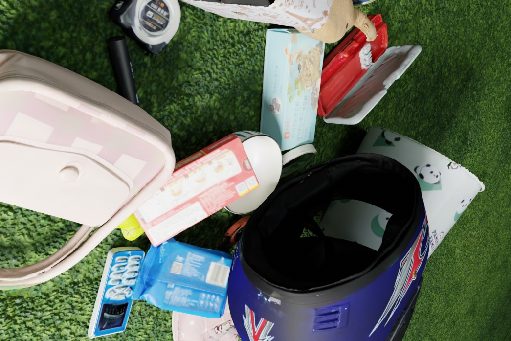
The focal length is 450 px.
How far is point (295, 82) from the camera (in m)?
0.637
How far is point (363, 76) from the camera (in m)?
0.684
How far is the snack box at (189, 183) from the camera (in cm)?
54.6
